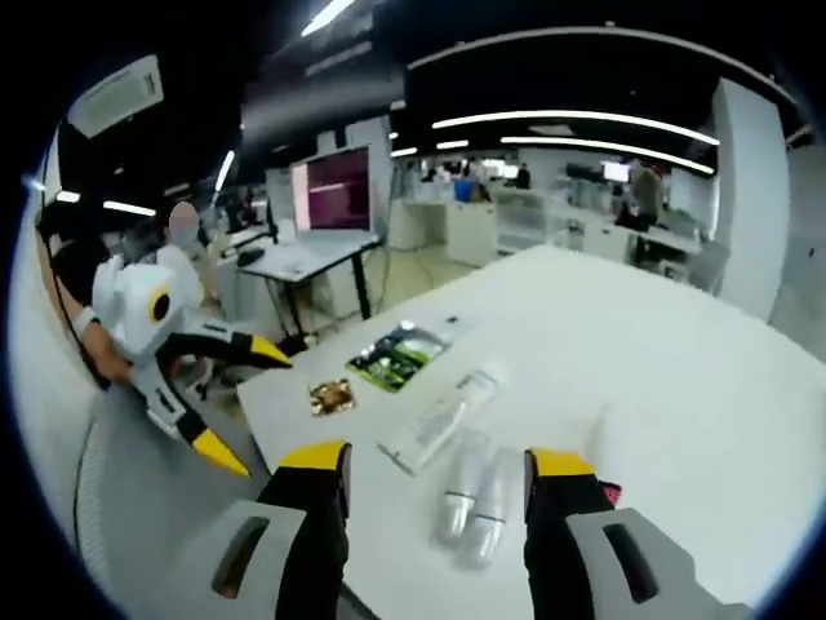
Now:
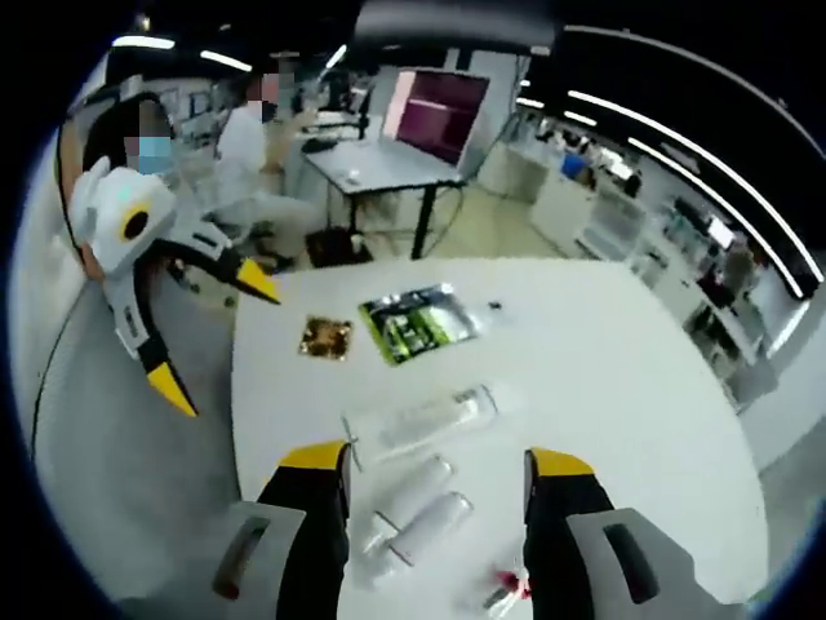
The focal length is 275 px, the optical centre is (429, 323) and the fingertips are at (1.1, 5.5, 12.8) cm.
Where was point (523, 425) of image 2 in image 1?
[525, 387]
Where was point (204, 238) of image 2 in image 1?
[213, 327]
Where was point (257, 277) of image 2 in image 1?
[268, 347]
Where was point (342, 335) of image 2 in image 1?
[343, 390]
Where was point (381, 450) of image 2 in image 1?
[421, 451]
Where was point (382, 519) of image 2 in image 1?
[456, 495]
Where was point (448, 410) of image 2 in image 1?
[457, 397]
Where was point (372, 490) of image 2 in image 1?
[431, 484]
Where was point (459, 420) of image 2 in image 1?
[470, 403]
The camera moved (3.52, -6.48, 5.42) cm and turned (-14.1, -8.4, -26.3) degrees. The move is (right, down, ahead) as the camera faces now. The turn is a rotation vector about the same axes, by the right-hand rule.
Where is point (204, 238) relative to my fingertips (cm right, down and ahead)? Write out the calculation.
Match in image 1: (213, 327)
Lens distortion: too large to triangulate
Depth ~ 15.6 cm
Right of the camera ~ -18.0 cm
Down from the camera ~ -6.8 cm
From the fingertips = (right, down, depth) - fingertips = (-18.0, -6.8, 15.6) - (1.1, 5.5, 12.8) = (-19.1, -12.3, 2.8) cm
Between the fingers? no
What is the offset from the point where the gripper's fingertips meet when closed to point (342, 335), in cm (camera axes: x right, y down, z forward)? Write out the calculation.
Match in image 1: (343, 390)
Lens distortion: small
With the camera's turn undone = (343, 390) rotated by (14.1, 8.4, 26.3) degrees = (381, 288)
Parallax in y = 288 - 335 = -47 px
Pixels from centre = 288 - 323 = -35 px
Depth = (focal length * move down - pixels from centre * move ahead) / parallax = (275 * (-6.48) - (-35) * 5.42) / (-47) = (-1782 - (-189.7)) / (-47) = -1592.3 / (-47) = 33.9 cm
Right of the camera ~ -11.1 cm
Down from the camera ~ 1.5 cm
From the fingertips = (right, down, depth) - fingertips = (-11.1, 1.5, 33.9) - (1.1, 5.5, 12.8) = (-12.2, -4.0, 21.1) cm
Between the fingers? no
